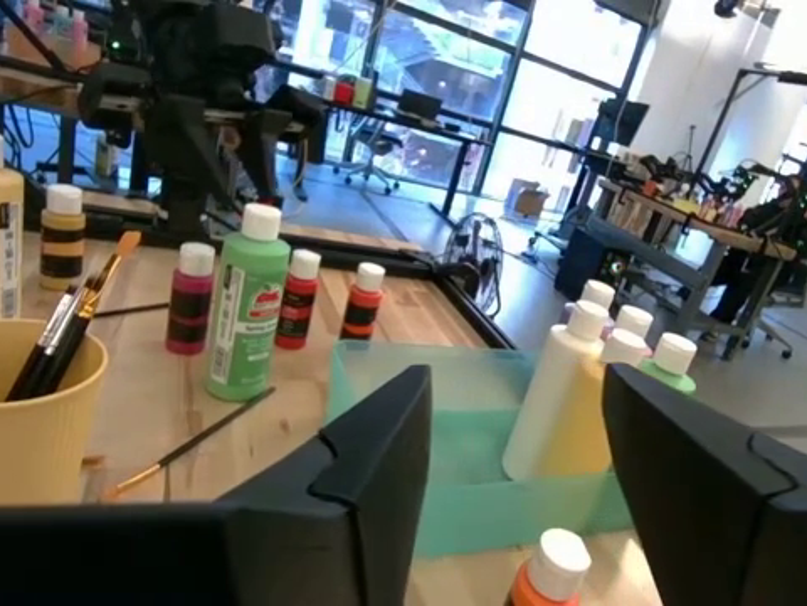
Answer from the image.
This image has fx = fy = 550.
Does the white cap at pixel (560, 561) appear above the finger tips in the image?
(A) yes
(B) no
B
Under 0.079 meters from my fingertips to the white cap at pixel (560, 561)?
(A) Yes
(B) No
B
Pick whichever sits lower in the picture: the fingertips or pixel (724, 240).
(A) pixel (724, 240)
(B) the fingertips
B
